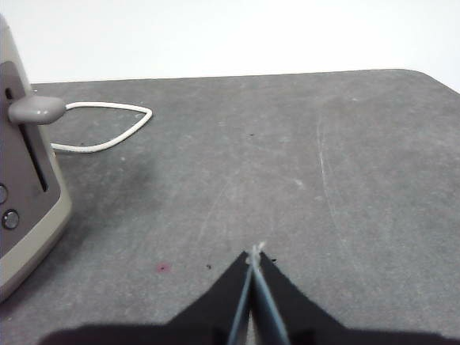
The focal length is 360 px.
In end-effector coordinates, the vertical delta from the gripper's pointing axis to the button at x=33, y=108 is 36 mm up.
For the fingers to line up with the button at x=33, y=108, the hand should shift 148 mm to the left.
The gripper's remaining advance to be level with the button at x=33, y=108 is 125 mm.
